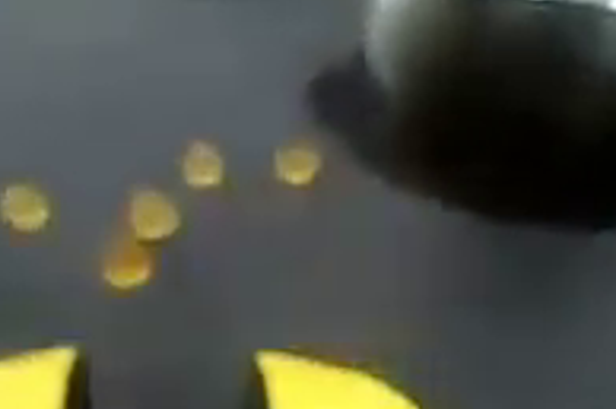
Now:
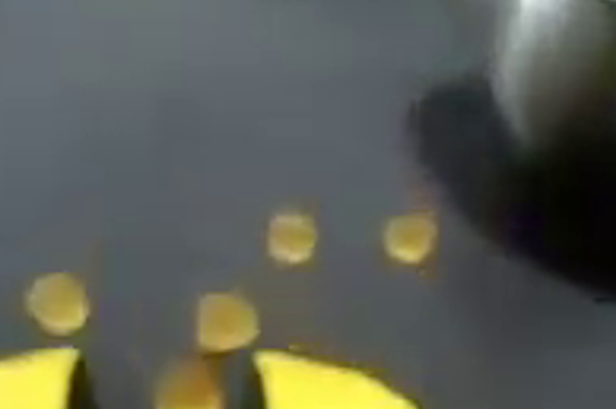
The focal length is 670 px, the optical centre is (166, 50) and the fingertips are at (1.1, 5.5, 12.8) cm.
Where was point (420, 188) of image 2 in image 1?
[315, 143]
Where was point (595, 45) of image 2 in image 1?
[449, 14]
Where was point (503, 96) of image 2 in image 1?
[374, 61]
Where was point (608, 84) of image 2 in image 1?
[465, 46]
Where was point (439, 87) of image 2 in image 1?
[332, 65]
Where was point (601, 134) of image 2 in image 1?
[467, 89]
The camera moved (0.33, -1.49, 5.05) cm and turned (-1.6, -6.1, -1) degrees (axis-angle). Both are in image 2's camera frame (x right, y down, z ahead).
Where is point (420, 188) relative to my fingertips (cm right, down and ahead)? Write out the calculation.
Same point in image 1: (315, 143)
Lens distortion: too large to triangulate
Estimated depth ≈ 22.2 cm
Right of the camera ≈ 9.0 cm
Down from the camera ≈ 4.9 cm
Offset = (right, down, depth) - fingertips = (9.0, 4.9, 22.2) - (1.1, 5.5, 12.8) = (7.9, -0.6, 9.4) cm
Between the fingers? no
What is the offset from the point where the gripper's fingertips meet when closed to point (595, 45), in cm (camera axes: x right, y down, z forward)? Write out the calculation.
Same point in image 1: (449, 14)
Lens distortion: too large to triangulate
Estimated depth ≈ 14.6 cm
Right of the camera ≈ 10.9 cm
Down from the camera ≈ -0.1 cm
Offset = (right, down, depth) - fingertips = (10.9, -0.1, 14.6) - (1.1, 5.5, 12.8) = (9.8, -5.6, 1.8) cm
Between the fingers? no
